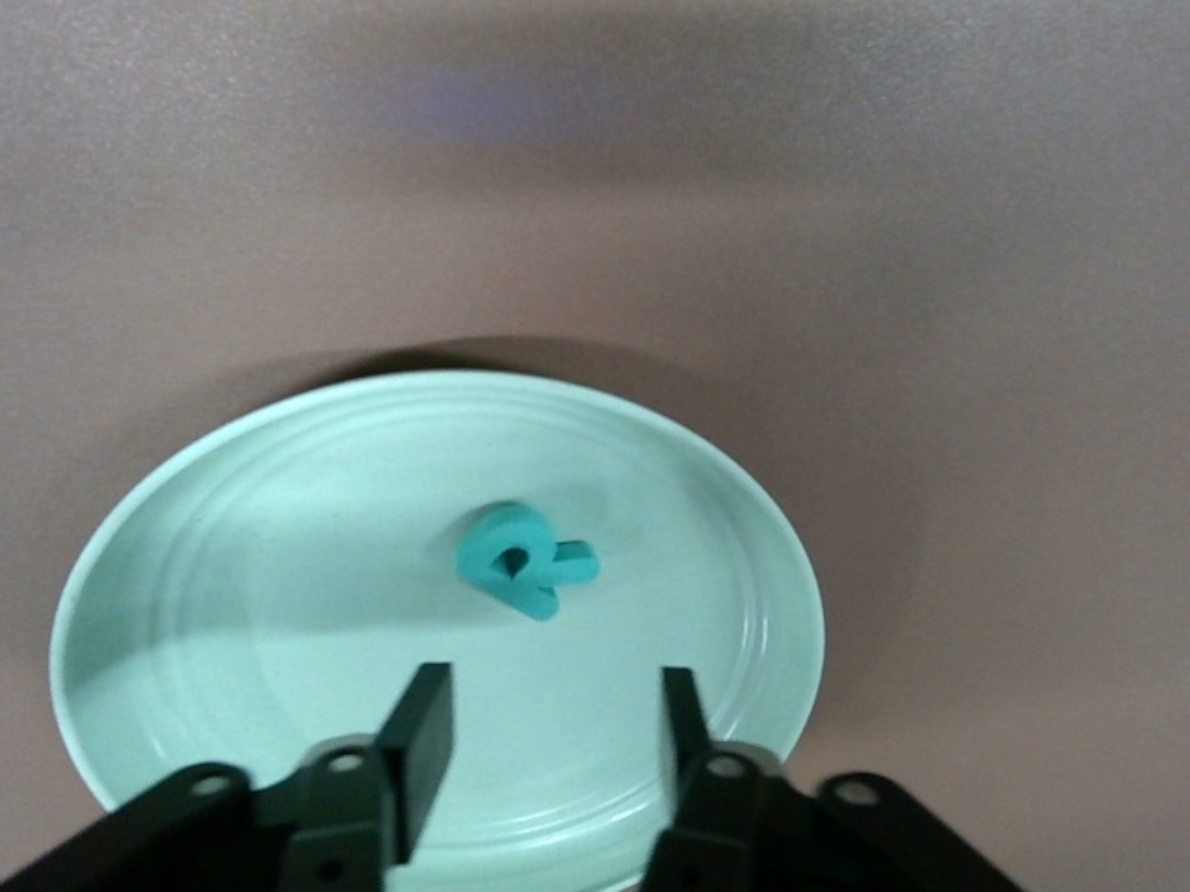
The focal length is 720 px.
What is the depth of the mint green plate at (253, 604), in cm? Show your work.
True size ≈ 18.9 cm
Opposite edges: (54, 631), (822, 631)
Size in the image = 822 - 54 = 768 px
Distance = focal length · true size / size in the image = 720 · 18.9 / 768 = 17.7 cm
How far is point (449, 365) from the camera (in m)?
0.176
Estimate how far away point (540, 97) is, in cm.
15.2
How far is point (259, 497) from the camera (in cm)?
17.9
